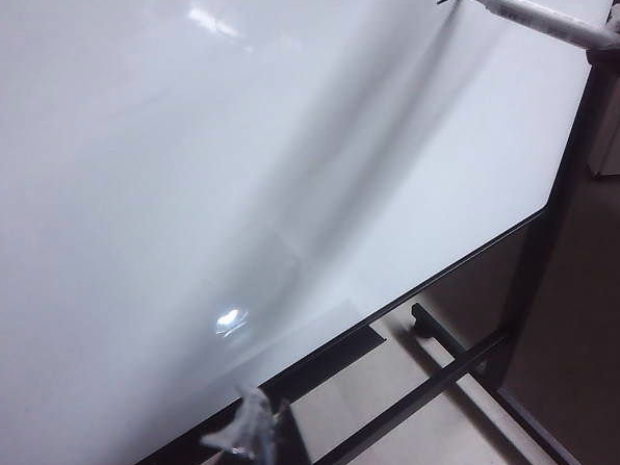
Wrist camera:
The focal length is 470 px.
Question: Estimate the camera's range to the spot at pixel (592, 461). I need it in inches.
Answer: Approximately 41 in.

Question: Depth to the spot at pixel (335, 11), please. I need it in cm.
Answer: Approximately 31 cm.

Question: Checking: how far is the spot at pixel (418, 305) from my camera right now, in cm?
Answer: Approximately 127 cm.

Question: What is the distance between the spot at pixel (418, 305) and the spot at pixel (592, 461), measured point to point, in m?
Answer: Approximately 0.51 m.

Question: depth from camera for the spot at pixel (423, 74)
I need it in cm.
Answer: Approximately 38 cm.

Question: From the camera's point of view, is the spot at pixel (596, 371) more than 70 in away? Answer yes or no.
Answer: No.

